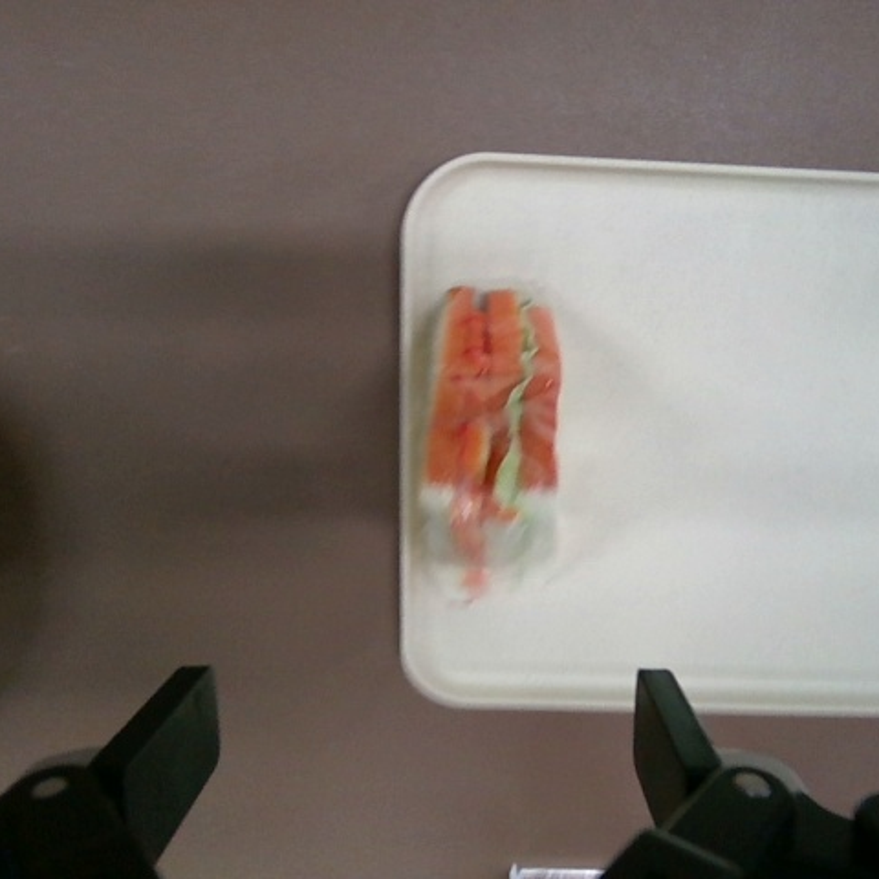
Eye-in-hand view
How far across, left or right, is the tray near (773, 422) from the jaws (m)? right: 0.148
How far does the TCP still need to travel forward to reach the level of the tray (m)? Just the number. 0.175
